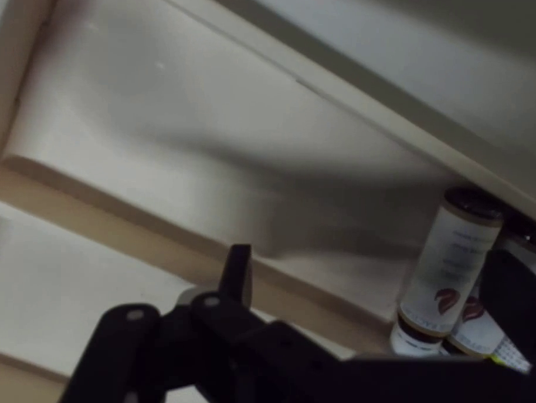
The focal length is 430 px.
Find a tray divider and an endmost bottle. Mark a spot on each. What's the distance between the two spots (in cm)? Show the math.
Tray divider: at (104, 220), depth ~ 16.1 cm
Endmost bottle: at (450, 265), depth ~ 16.8 cm
Difference across the image ~ 13.3 cm
Depth difference = 16.8 - 16.1 = 0.7 cm
Distance = sqrt(difference across the image**2 + depth difference**2) = sqrt(13.3**2 + 0.7**2) = 13.3 cm
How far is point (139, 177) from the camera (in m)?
0.159
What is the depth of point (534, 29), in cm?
14.8
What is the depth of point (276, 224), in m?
0.173
